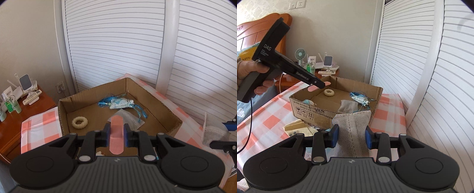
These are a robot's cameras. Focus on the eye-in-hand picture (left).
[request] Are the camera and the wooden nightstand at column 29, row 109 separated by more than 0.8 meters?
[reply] no
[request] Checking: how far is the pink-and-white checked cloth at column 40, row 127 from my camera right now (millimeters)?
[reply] ~307 millimeters
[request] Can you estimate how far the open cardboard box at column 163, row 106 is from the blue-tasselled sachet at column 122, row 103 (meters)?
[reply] ~0.126 meters
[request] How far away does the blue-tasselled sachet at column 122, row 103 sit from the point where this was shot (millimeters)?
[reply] ~342 millimeters
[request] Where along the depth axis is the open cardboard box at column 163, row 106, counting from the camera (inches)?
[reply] ~10.7 inches
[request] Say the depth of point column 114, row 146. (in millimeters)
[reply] ~127 millimeters
